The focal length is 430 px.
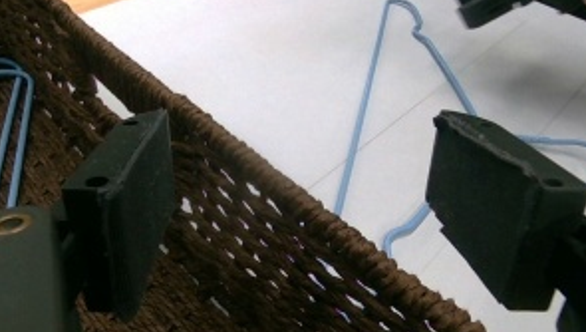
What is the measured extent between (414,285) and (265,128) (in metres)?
0.23

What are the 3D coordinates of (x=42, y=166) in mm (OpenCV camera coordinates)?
(-169, 0, 282)

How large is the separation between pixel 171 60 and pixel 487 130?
33.4 centimetres

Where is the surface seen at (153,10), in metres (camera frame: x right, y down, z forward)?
(-0.142, -0.158, 0.437)

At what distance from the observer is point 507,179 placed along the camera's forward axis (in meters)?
0.09

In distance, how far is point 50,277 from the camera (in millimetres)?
60

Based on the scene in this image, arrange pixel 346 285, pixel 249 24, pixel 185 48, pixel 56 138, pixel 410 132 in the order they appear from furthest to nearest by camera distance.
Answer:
pixel 249 24 > pixel 185 48 > pixel 410 132 > pixel 56 138 > pixel 346 285

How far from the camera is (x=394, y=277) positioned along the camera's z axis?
0.13 meters

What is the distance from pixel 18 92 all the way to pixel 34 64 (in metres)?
0.05

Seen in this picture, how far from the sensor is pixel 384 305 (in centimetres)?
13.9

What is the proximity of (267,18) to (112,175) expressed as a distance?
15.98 inches

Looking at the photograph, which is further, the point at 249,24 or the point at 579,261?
the point at 249,24

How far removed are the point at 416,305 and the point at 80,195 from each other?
0.318 ft

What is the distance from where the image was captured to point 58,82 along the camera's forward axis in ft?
0.88

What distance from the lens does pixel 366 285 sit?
141 millimetres

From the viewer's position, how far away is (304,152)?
32.8 centimetres

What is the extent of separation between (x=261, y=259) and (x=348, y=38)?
321 mm

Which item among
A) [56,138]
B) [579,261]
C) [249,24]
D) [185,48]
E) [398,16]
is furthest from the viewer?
[398,16]

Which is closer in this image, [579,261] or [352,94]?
[579,261]

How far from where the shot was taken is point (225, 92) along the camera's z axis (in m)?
0.36

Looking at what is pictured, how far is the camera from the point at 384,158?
335 millimetres

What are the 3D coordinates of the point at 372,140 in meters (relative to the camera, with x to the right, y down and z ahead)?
(0.063, -0.020, 0.347)

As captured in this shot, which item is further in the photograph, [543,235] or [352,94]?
[352,94]
